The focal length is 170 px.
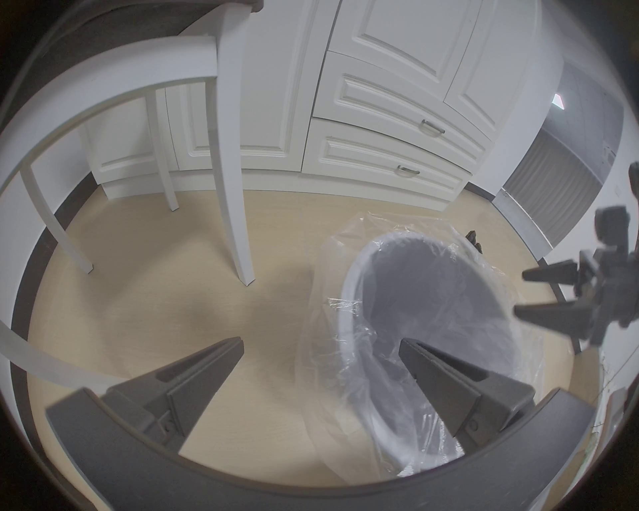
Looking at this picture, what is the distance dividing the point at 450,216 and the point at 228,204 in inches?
42.09

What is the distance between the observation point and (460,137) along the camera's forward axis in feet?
1.484

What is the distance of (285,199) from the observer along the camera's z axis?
0.565m

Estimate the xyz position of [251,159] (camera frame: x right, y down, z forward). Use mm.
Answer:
(-207, -295, 465)

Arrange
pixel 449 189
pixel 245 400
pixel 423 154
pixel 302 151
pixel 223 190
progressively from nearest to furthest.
pixel 223 190
pixel 245 400
pixel 302 151
pixel 423 154
pixel 449 189

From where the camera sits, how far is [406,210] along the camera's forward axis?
0.707m

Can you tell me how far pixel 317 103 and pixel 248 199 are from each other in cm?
35.5

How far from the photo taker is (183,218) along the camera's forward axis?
423mm

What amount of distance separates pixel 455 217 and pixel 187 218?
4.149 feet

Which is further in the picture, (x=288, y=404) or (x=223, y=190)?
(x=288, y=404)

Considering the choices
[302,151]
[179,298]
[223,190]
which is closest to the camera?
[223,190]

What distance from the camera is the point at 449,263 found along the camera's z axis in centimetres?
17.8

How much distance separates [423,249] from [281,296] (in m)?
0.284

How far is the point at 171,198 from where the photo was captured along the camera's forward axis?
0.401 meters

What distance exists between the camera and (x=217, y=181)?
0.173 meters

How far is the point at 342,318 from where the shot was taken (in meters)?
0.108

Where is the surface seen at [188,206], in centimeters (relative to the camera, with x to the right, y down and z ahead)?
(-41.4, -15.7, 45.4)

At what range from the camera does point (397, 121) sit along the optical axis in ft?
1.377

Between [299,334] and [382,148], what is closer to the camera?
[299,334]

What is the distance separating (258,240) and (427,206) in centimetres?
80.5

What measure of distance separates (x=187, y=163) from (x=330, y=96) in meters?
0.461

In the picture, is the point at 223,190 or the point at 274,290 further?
the point at 274,290

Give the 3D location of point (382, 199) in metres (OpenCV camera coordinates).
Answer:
(0.271, -0.244, 0.694)
